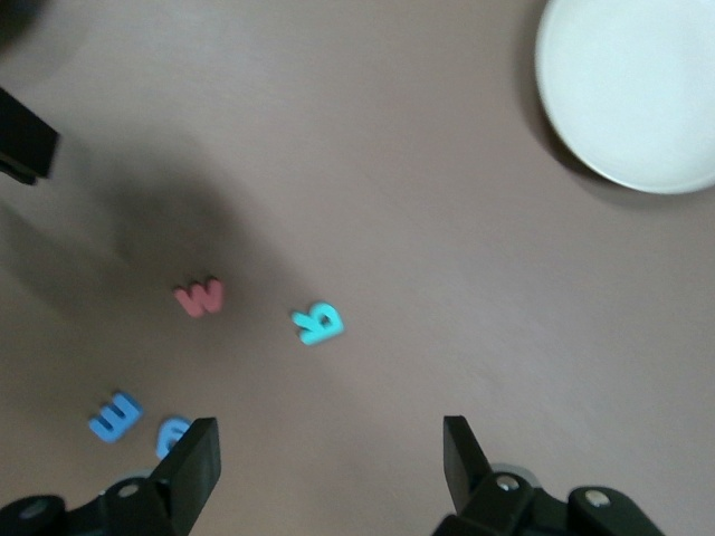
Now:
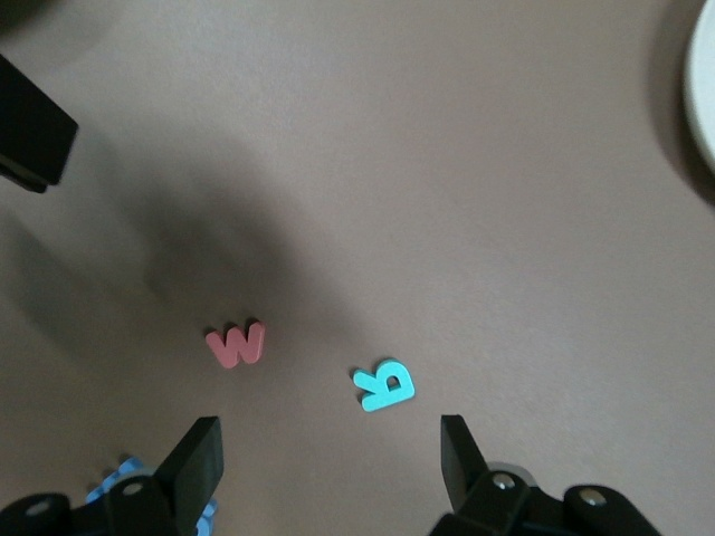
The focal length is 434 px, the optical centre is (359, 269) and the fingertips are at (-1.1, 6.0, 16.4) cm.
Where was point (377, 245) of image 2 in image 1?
[306, 213]
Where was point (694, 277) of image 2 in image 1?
[560, 227]
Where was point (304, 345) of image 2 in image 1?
[253, 295]
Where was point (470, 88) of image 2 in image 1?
[377, 84]
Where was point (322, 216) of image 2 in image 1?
[261, 192]
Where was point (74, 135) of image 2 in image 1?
[56, 141]
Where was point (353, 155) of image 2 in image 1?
[284, 143]
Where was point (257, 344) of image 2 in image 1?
[217, 296]
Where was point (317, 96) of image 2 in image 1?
[253, 97]
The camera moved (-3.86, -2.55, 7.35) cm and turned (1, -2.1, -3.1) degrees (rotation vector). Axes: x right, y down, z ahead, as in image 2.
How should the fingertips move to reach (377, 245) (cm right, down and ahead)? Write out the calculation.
Match in image 1: (306, 213)
Lens distortion: small
Corrected for the turn = (306, 213) rotated by (-1, 2.1, 3.1) degrees = (325, 219)
Parallax in x = 325 - 377 = -52 px
Pixels from centre = 325 - 359 = -34 px
Depth = (focal length · move right - pixels from centre · move ahead) / parallax = (434 · (-3.86) - (-34) · 7.35) / (-52) = (-1675.24 - (-249.9)) / (-52) = -1425.34 / (-52) = 27.4 cm
Right of the camera = (x - centre x) · depth / focal length = (377 - 359) · 27.4 / 434 = 1.1 cm
Down from the camera = (y - centre y) · depth / focal length = (245 - 269) · 27.4 / 434 = -1.5 cm
From the fingertips = (right, down, depth) - fingertips = (1.1, -1.5, 27.4) - (-1.1, 6.0, 16.4) = (2.2, -7.5, 11.0) cm
Would closing now pinch that exact spot? no
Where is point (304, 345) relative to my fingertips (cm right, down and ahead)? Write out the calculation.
Match in image 1: (253, 295)
Lens distortion: small
Corrected for the turn = (253, 295) rotated by (-1, 2.1, 3.1) degrees = (268, 297)
Parallax in y = 297 - 345 = -48 px
Pixels from centre = 297 - 269 = 28 px
Depth = (focal length · move down - pixels from centre · move ahead) / parallax = (434 · (-2.55) - 28 · 7.35) / (-48) = (-1106.7 - 205.8) / (-48) = -1312.5 / (-48) = 27.3 cm
Right of the camera = (x - centre x) · depth / focal length = (304 - 359) · 27.3 / 434 = -3.5 cm
Down from the camera = (y - centre y) · depth / focal length = (345 - 269) · 27.3 / 434 = 4.8 cm
From the fingertips = (right, down, depth) - fingertips = (-3.5, 4.8, 27.3) - (-1.1, 6.0, 16.4) = (-2.4, -1.2, 10.9) cm
Would closing now pinch that exact spot? no
